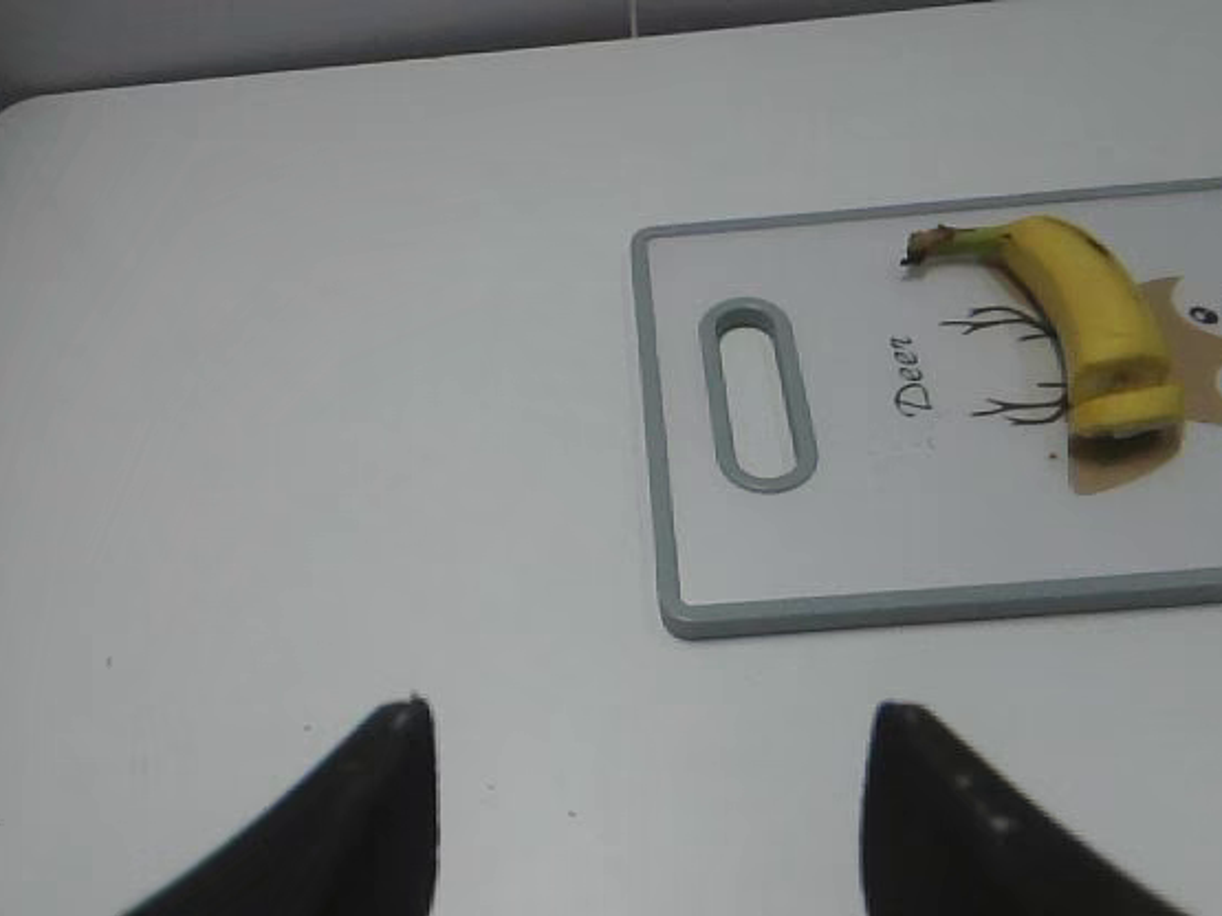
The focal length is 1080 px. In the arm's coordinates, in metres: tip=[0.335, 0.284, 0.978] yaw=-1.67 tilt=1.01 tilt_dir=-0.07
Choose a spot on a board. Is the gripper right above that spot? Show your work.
Board: at (906, 531)
Spot straight below the gripper: below the picture
Error right in the picture ≈ 0.092 m
Error up in the picture ≈ 0.192 m
Picture right, in the arm's axes = (cos(yaw), sin(yaw)) = (cos(-1.67), sin(-1.67)) = (-0.099, -0.995)
Picture up, in the arm's axes = (-sin(yaw), cos(yaw)) = (0.995, -0.099)
Move = error right × picture right + error up × picture up = 0.092 × (-0.099, -0.995) + 0.192 × (0.995, -0.099) = (0.182, -0.111) m
Goal = tip + move = (0.335, 0.284) + (0.182, -0.111) = (0.517, 0.173) m
Length of the move = √(0.182² + (-0.111)²) = 0.213 m
Lined up (within 0.02 m)? 0.213 ≥ 0.02, so no
